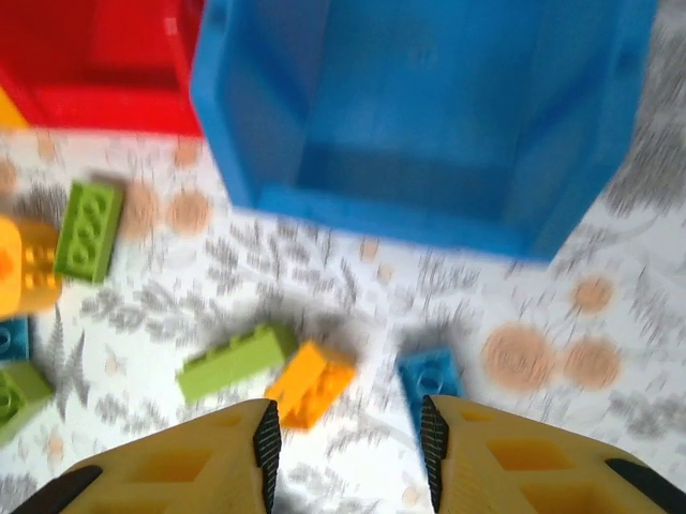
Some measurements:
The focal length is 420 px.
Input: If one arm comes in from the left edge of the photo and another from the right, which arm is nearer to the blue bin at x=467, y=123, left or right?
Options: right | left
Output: right
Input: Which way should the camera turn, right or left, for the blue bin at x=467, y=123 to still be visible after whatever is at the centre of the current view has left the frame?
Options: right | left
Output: right
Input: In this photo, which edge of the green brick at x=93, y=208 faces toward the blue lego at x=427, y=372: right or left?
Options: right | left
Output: right
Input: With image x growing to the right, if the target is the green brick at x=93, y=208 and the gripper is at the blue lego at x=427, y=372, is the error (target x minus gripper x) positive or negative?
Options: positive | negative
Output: negative
